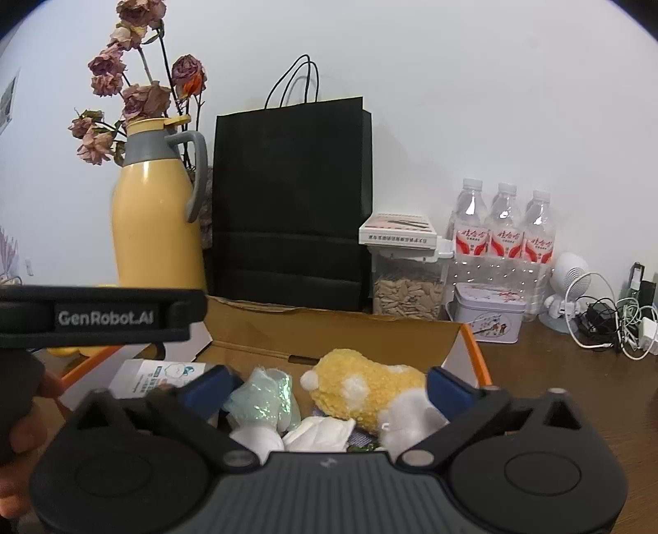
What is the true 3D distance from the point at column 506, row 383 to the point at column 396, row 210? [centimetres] around 33.4 cm
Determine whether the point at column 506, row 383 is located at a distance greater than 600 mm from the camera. no
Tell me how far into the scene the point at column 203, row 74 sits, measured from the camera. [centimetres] around 30.6 cm
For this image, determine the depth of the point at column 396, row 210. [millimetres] around 505 mm
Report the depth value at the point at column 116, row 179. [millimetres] around 634 mm
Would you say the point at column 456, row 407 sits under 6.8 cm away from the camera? no
